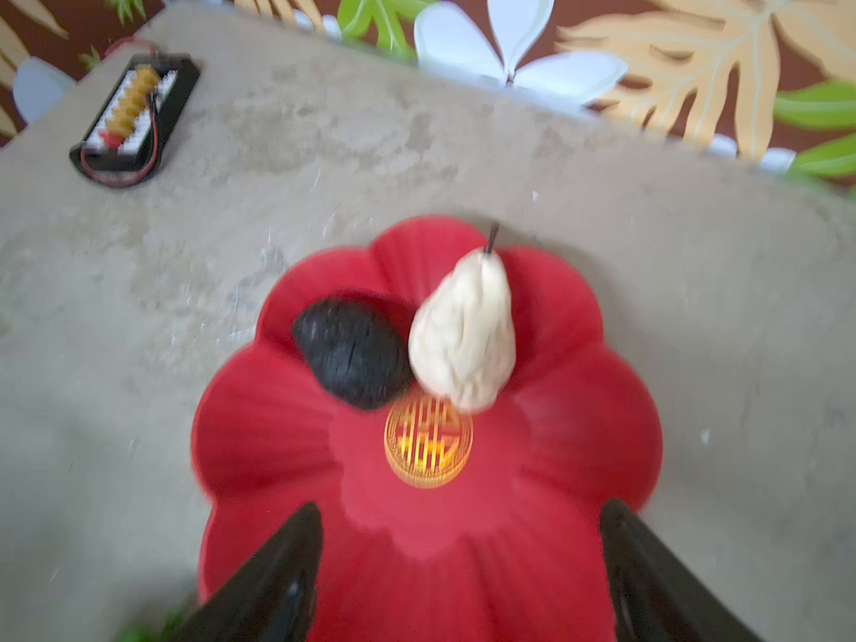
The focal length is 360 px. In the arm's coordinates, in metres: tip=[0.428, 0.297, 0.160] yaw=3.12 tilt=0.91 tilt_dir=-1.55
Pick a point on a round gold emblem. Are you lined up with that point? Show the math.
Round gold emblem: pixel (428, 433)
Where the gripper would land if lowered vertically: (468, 512)
Offset right in the picture ≈ -0.026 m
Offset up in the picture ≈ 0.045 m
Picture right, in the arm's axes = (cos(yaw), sin(yaw)) = (cos(3.12), sin(3.12)) = (-1.000, 0.022)
Picture up, in the arm's axes = (-sin(yaw), cos(yaw)) = (-0.022, -1.000)
Move = offset right · picture right + offset up · picture up = -0.026 · (-1.000, 0.022) + 0.045 · (-0.022, -1.000) = (0.025, -0.046) m
Goal = tip + move = (0.428, 0.297) + (0.025, -0.046) = (0.453, 0.251) m
Length of the move = √(0.025² + (-0.046)²) = 0.052 m
Lined up (within 0.02 m)? 0.052 ≥ 0.02, so no
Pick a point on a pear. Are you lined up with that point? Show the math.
Pear: pixel (460, 335)
Where the gripper would land if lowered vertically: (468, 512)
Offset right in the picture ≈ -0.001 m
Offset up in the picture ≈ 0.084 m
Picture right, in the arm's axes = (cos(yaw), sin(yaw)) = (cos(3.12), sin(3.12)) = (-1.000, 0.022)
Picture up, in the arm's axes = (-sin(yaw), cos(yaw)) = (-0.022, -1.000)
Move = offset right · picture right + offset up · picture up = -0.001 · (-1.000, 0.022) + 0.084 · (-0.022, -1.000) = (-0.001, -0.084) m
Goal = tip + move = (0.428, 0.297) + (-0.001, -0.084) = (0.427, 0.213) m
Length of the move = √((-0.001)² + (-0.084)²) = 0.084 m
Lined up (within 0.02 m)? 0.084 ≥ 0.02, so no
